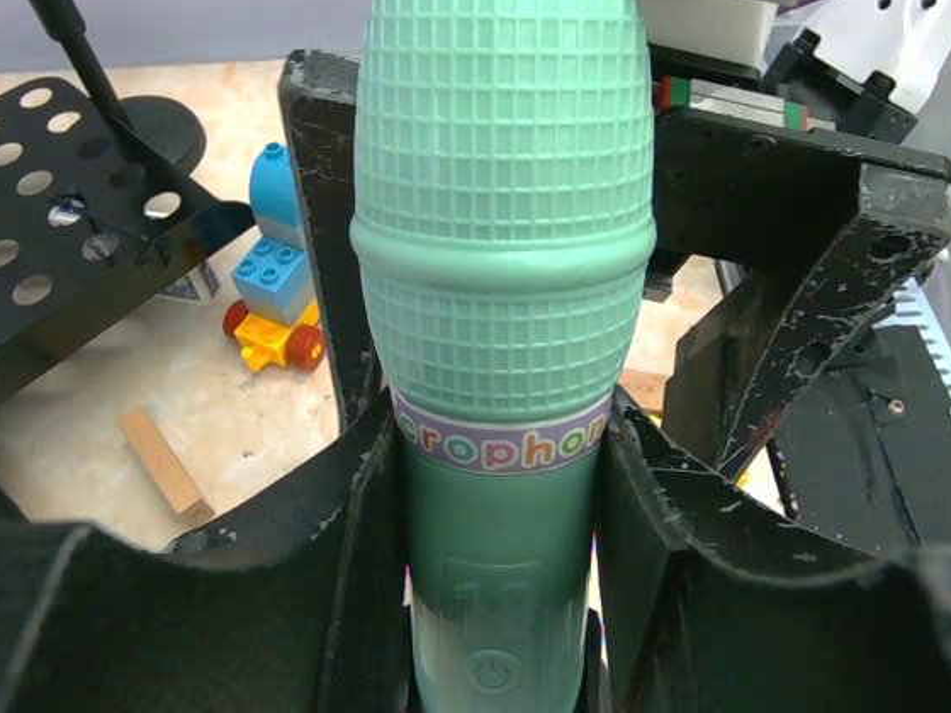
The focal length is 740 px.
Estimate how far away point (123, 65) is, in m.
0.699
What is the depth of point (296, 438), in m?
0.433
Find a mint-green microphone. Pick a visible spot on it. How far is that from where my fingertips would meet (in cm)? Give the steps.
Where the fingertips would meet: at (506, 401), depth: about 14.9 cm
Mint-green microphone: at (501, 233), depth: about 9.1 cm
Forward = object depth - fingertip depth = 9.1 - 14.9 = -5.8 cm
Right of the fingertips: about -0.1 cm
Down from the fingertips: about -2.8 cm
Total distance = sqrt(forward^2 + right^2 + down^2) = sqrt((-5.8)^2 + (-0.1)^2 + (-2.8)^2) = 6.4 cm
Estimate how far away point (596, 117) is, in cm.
9.0
